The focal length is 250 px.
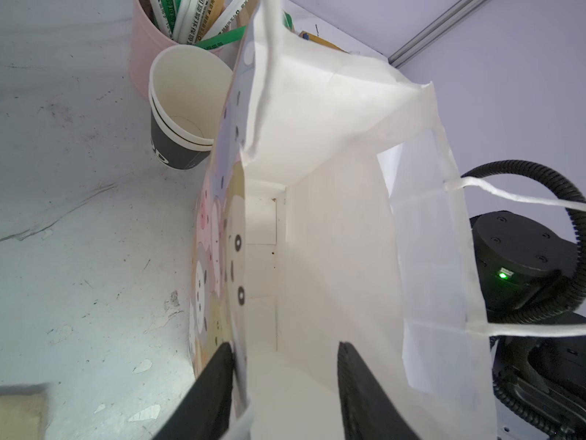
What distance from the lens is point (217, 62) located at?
24.3 cm

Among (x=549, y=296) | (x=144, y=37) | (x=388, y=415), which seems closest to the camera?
(x=388, y=415)

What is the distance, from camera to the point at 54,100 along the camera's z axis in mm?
265

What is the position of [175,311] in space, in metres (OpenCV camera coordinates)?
(-0.143, 0.104, 0.301)

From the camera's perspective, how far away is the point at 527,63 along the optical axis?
523 millimetres

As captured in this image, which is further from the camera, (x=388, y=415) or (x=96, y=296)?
(x=96, y=296)

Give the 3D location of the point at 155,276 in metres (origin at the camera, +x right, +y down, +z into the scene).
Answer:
(-0.164, 0.063, 0.295)

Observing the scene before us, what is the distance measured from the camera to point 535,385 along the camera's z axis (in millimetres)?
194

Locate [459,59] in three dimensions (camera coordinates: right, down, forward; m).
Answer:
(0.419, -0.379, 0.622)

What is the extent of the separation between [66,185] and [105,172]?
3.8 centimetres

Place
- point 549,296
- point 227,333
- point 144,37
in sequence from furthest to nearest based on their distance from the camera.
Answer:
1. point 144,37
2. point 549,296
3. point 227,333

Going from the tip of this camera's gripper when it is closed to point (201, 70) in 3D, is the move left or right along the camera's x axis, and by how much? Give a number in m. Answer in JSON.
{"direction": "left", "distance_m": 0.091}

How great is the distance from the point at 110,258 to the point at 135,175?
9.5 centimetres

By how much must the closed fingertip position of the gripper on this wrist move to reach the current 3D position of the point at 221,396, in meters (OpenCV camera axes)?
(-0.018, -0.005, -0.029)

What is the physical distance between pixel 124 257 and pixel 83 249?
1.49 inches

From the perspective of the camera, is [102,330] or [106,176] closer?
[102,330]

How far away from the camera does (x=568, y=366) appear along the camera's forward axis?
0.193m

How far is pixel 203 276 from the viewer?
169 millimetres

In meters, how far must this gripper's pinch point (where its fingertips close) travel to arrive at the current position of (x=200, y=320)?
0.109

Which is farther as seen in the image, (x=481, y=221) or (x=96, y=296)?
(x=96, y=296)

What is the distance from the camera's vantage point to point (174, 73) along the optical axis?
0.773ft

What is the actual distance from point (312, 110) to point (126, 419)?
33.7 cm

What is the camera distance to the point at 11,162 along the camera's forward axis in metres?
0.239

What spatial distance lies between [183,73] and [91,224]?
0.595ft

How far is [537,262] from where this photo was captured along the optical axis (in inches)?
6.93

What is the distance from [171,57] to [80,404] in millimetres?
324

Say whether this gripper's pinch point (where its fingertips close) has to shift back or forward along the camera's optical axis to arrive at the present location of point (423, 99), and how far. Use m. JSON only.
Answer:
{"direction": "forward", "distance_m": 0.046}
